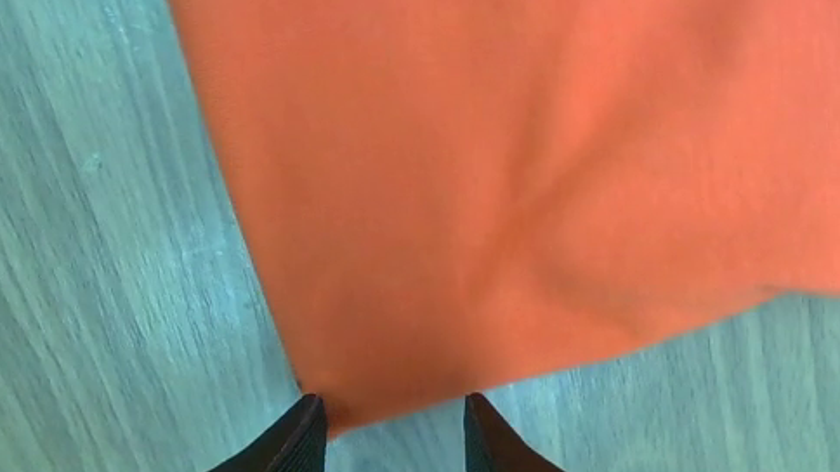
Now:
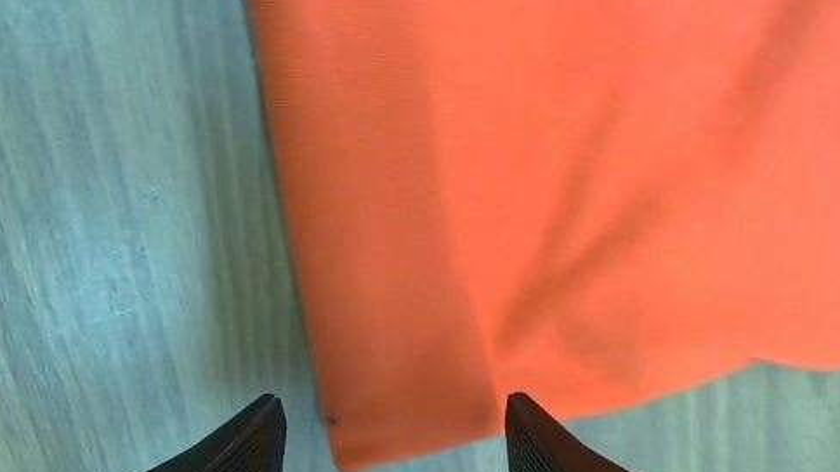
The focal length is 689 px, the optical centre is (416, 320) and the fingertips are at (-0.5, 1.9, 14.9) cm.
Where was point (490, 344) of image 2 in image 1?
[458, 295]
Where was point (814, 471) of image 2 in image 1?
out of view
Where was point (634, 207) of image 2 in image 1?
[606, 123]
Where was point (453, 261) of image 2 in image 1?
[406, 204]
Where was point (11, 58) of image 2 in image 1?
out of view
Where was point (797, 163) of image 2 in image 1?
[801, 51]
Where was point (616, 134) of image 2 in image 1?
[574, 42]
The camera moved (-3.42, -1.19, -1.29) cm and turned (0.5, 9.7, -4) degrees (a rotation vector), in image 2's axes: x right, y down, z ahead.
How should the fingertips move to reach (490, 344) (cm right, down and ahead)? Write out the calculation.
In image 1: (458, 295)
Lens distortion: small
With the camera's turn undone = (458, 295) rotated by (-0.5, -9.7, 4) degrees = (343, 300)
Disparity in x = 343 − 490 = -147 px
Pixels from centre = 343 − 416 = -73 px
Depth = (focal length × move right − pixels from centre × move ahead) ÷ disparity = (689 × (-3.42) − (-73) × (-1.29)) ÷ (-147) = (-2356.38 − 94.17) ÷ (-147) = -2450.55 ÷ (-147) = 16.7 cm
Right of the camera = (x − centre x) × depth ÷ focal length = (490 − 416) × 16.7 ÷ 689 = 1.8 cm
Down from the camera = (y − centre y) × depth ÷ focal length = (344 − 320) × 16.7 ÷ 689 = 0.6 cm
Offset = (right, down, depth) − fingertips = (1.8, 0.6, 16.7) − (-0.5, 1.9, 14.9) = (2.3, -1.3, 1.8) cm
Between the fingers? no
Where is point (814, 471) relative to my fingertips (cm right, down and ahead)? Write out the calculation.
In image 1: out of view, so can't triangulate
Depth by eye ≈ 21.2 cm
Right of the camera ≈ 12.4 cm
Down from the camera ≈ 4.7 cm
Offset = (right, down, depth) − fingertips = (12.4, 4.7, 21.2) − (-0.5, 1.9, 14.9) = (12.9, 2.8, 6.3) cm
Between the fingers? no
